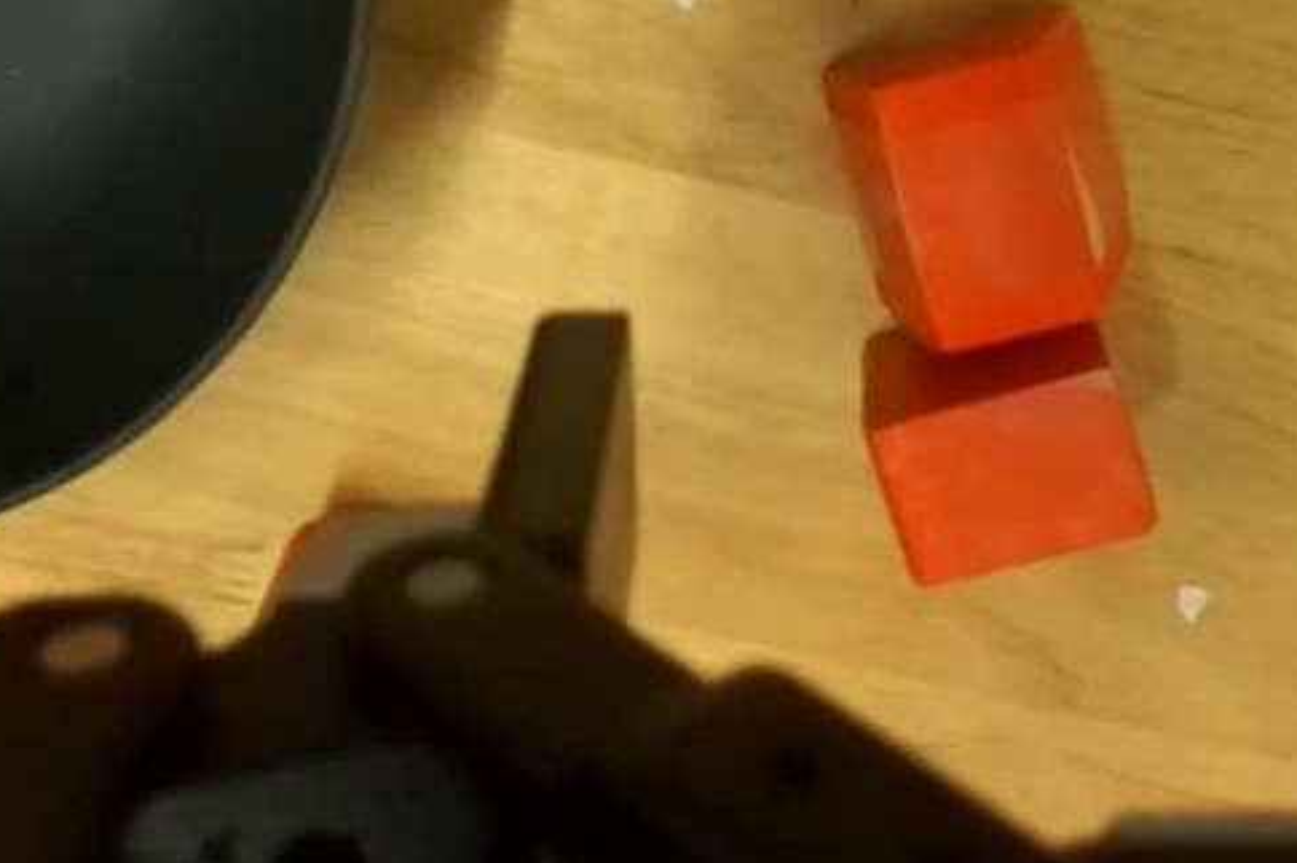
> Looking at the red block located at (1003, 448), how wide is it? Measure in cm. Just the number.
3.6
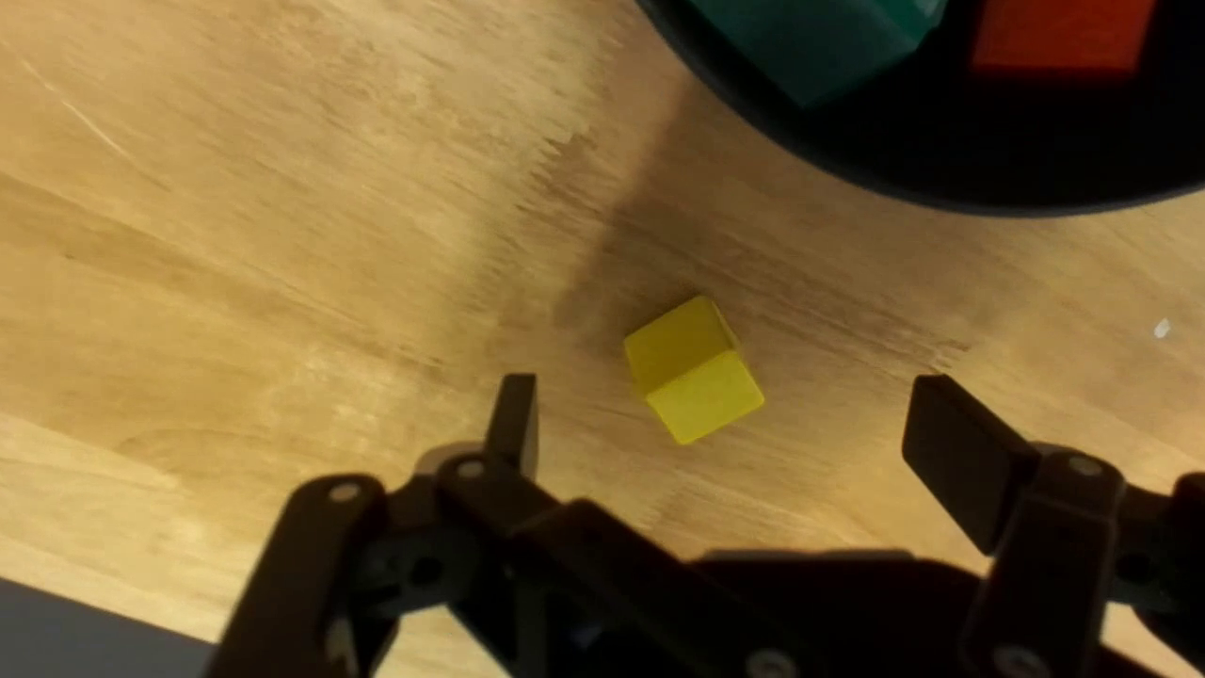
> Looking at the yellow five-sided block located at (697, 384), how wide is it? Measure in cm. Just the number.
2.8
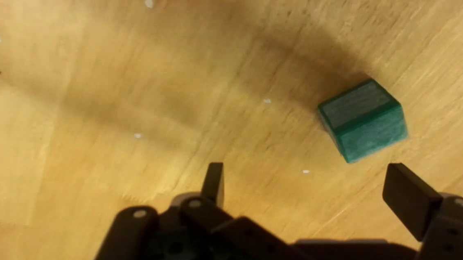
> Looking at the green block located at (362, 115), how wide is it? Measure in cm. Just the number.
4.1
